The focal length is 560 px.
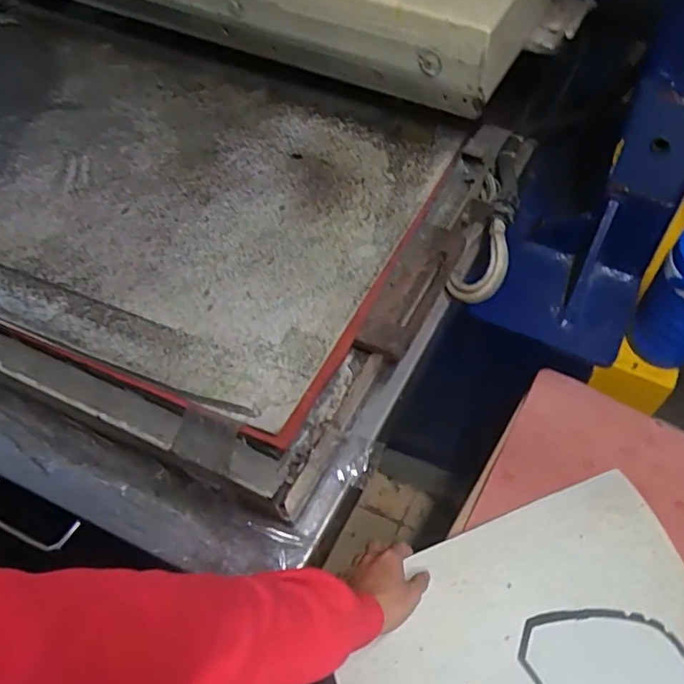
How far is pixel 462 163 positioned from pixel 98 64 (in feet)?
1.534

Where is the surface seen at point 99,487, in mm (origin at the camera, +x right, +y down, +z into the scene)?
(-211, 133, 535)

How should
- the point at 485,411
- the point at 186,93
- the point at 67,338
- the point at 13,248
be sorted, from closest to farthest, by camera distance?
1. the point at 67,338
2. the point at 13,248
3. the point at 186,93
4. the point at 485,411

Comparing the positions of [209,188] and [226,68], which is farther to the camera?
[226,68]

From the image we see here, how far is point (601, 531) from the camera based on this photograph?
60.4cm

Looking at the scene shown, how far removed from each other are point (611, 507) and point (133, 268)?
0.577 meters

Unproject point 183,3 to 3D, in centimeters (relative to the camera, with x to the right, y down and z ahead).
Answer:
(-15.6, -35.1, 64.4)

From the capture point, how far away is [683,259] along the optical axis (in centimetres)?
63.0

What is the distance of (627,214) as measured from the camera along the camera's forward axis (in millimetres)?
668

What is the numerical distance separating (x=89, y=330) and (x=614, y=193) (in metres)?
0.589

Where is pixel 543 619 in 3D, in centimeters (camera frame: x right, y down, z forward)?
(21.9, 30.0, 56.1)

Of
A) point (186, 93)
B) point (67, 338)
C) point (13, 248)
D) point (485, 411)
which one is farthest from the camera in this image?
point (485, 411)

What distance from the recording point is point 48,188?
63.8 centimetres

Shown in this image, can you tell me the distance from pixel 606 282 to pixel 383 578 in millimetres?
501

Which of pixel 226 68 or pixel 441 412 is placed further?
pixel 441 412

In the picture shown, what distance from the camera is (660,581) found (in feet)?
1.881

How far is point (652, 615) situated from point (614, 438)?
215mm

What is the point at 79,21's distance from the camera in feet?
2.706

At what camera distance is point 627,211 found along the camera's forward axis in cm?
66.4

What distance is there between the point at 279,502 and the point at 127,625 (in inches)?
6.30

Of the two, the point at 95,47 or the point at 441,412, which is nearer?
the point at 95,47

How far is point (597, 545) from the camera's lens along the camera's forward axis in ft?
1.957

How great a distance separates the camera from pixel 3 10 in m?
0.862
